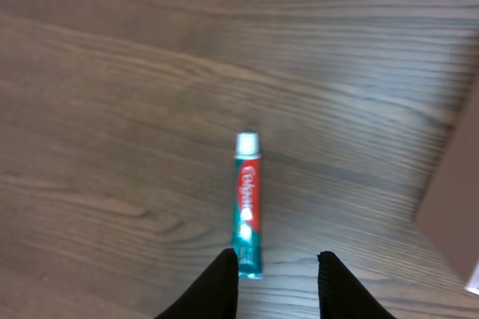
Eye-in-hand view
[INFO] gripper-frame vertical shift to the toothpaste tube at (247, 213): down by 3.5 inches
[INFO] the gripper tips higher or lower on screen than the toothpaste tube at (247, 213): lower
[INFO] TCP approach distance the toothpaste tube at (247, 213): 5.8 inches
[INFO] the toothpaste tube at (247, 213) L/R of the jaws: left
